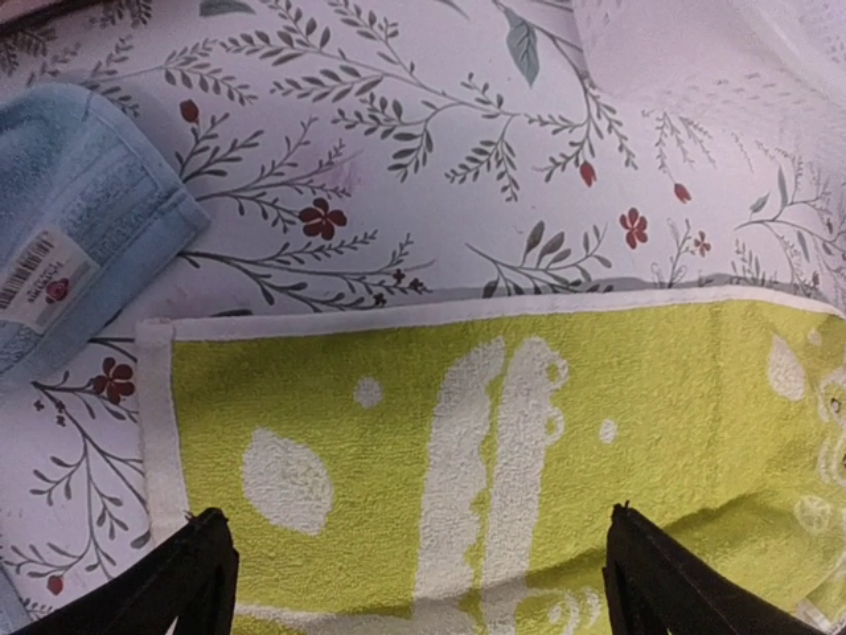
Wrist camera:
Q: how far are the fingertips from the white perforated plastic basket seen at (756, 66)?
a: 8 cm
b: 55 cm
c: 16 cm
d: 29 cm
c
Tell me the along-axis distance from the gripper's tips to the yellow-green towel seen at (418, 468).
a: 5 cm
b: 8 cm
a
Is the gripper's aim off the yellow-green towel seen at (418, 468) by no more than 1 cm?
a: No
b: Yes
a
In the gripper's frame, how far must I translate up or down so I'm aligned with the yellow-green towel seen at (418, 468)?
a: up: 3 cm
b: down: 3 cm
b
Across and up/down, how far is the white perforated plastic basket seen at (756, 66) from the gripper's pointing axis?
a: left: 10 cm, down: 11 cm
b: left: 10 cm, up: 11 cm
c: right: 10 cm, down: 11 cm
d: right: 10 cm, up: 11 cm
d
